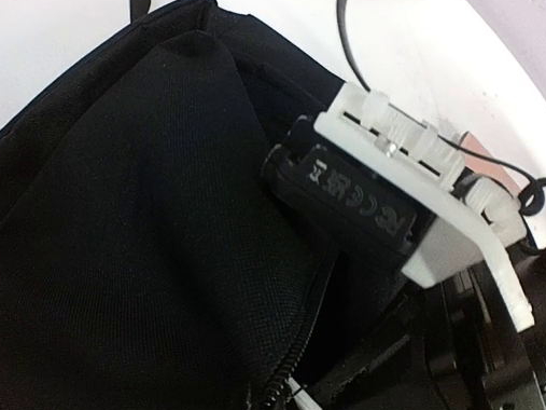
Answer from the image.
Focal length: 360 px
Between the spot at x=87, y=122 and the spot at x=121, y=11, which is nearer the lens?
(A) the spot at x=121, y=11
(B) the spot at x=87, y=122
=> B
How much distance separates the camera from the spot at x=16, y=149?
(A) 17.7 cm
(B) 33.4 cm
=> A
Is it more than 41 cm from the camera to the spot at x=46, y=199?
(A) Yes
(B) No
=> B
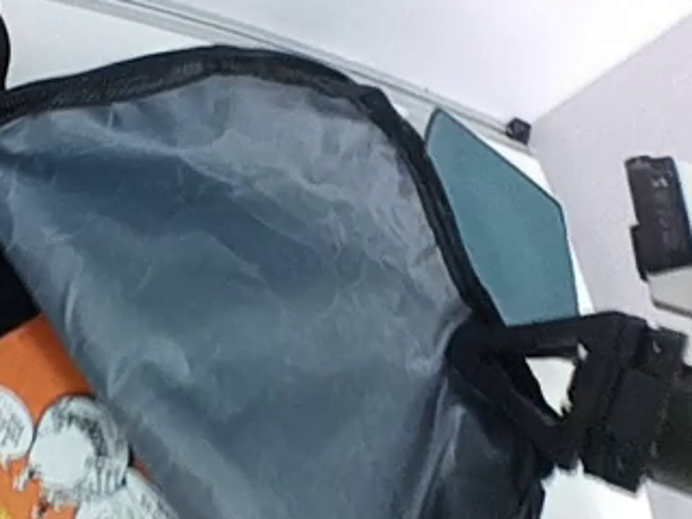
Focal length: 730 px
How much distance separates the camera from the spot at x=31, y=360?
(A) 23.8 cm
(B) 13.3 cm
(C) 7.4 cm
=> A
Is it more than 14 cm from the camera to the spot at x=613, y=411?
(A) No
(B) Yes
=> B
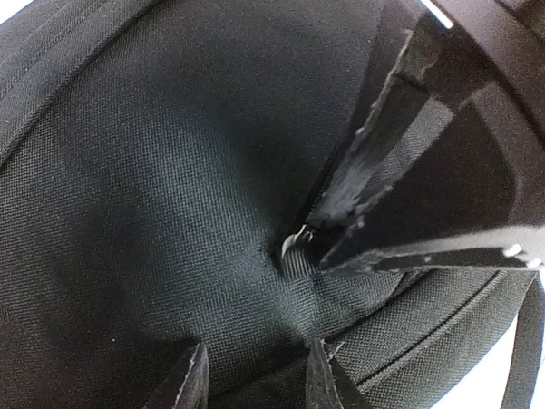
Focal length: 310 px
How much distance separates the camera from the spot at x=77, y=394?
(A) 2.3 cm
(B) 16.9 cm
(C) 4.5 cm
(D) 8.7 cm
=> D
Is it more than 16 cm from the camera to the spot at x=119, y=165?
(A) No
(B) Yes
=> A
